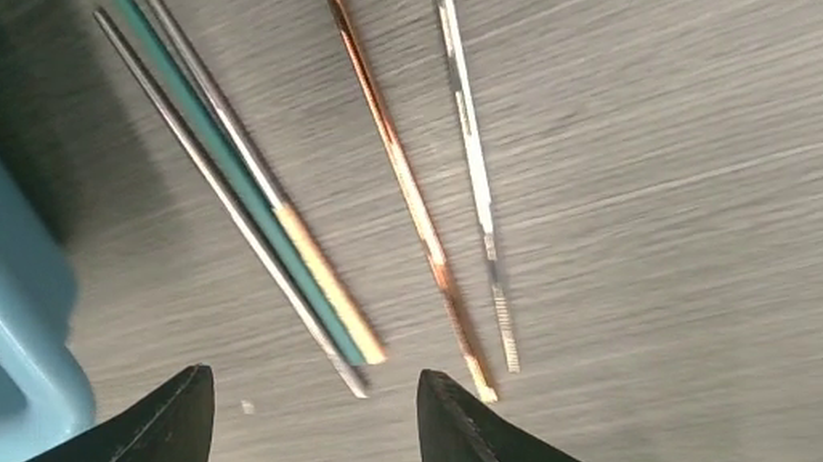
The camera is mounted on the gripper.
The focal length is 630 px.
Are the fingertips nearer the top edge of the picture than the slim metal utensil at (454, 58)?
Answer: No.
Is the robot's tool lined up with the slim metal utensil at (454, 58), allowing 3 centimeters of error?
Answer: No
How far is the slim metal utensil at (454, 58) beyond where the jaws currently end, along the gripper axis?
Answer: The slim metal utensil at (454, 58): 10.8 centimeters.
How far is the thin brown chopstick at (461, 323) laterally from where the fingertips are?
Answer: My estimate is 5.9 centimeters right.
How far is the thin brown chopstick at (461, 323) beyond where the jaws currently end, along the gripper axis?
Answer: 7.8 centimeters forward.
